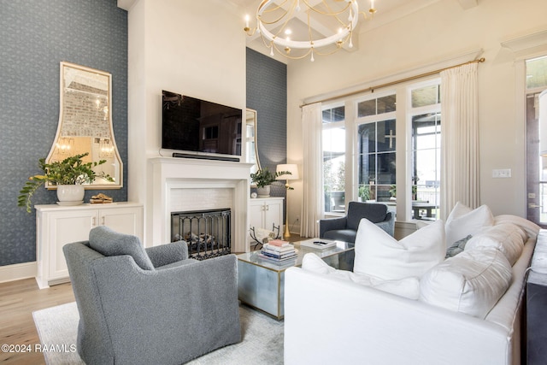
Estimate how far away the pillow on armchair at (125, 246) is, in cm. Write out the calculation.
Endpoints: (88, 242), (153, 265)
True size ≈ 36.9 cm
Size in pixels = √((153 - 88)² + (265 - 242)²) = 69 px
Focal length ≈ 300 px
Distance = focal length × true size / size in pixels = 300 × 36.9 / 69 = 160.4 cm
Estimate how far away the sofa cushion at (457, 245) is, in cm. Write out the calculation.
Endpoints: (445, 258), (472, 235)
True size ≈ 23.2 cm
Size in pixels = √((472 - 445)² + (258 - 235)²) = 35 px
Distance = focal length × true size / size in pixels = 300 × 23.2 / 35 = 198.9 cm
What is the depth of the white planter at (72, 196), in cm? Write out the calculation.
Endpoints: (56, 195), (84, 195)
True size ≈ 30.3 cm
Size in pixels = 84 - 56 = 28 px
Distance = focal length × true size / size in pixels = 300 × 30.3 / 28 = 324.6 cm
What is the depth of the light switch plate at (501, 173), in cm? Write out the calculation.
Endpoints: (492, 173), (511, 173)
True size ≈ 24.0 cm
Size in pixels = 511 - 492 = 19 px
Distance = focal length × true size / size in pixels = 300 × 24.0 / 19 = 378.9 cm
